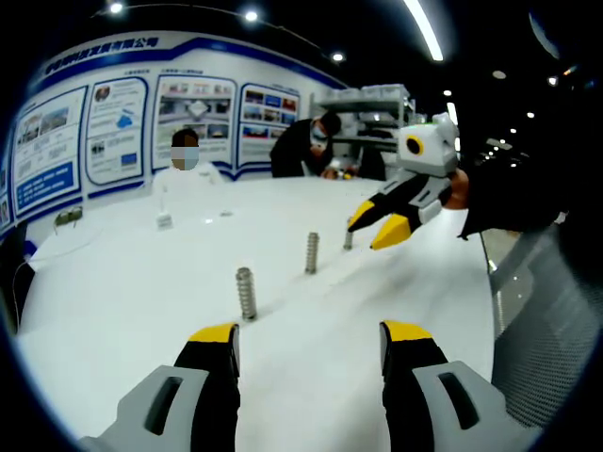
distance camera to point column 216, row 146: 1.9 meters
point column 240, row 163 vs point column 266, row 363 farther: point column 240, row 163
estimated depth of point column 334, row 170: 1.4 meters
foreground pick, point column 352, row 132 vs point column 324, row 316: point column 324, row 316
